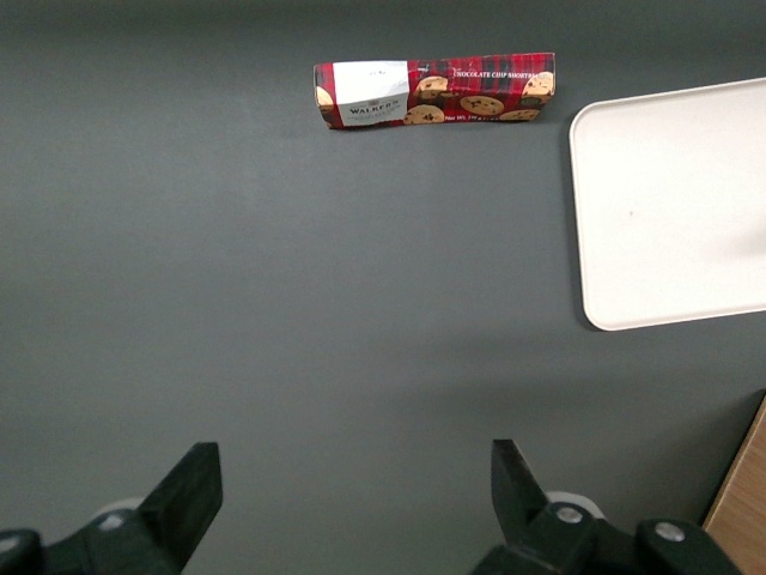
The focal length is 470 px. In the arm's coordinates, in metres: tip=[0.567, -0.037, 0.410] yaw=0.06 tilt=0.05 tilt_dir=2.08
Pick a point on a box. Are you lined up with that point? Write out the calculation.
Box: at (436, 92)
Going straight down, the gripper lands at: (382, 298)
Offset right in the image: about 0.059 m
Offset up in the image: about 0.217 m
Image right, in the arm's axes = (cos(yaw), sin(yaw)) = (cos(0.06), sin(0.06)) = (0.998, 0.060)
Image up, in the arm's axes = (-sin(yaw), cos(yaw)) = (-0.060, 0.998)
Move = offset right * image right + offset up * image up = 0.059 * (0.998, 0.060) + 0.217 * (-0.060, 0.998) = (0.046, 0.220) m
Target = tip + move = (0.567, -0.037) + (0.046, 0.220) = (0.613, 0.183) m
Length of the move = sqrt(0.046^2 + 0.220^2) = 0.225 m
Lined up (within 0.02 m)? 0.225 >= 0.02, so no
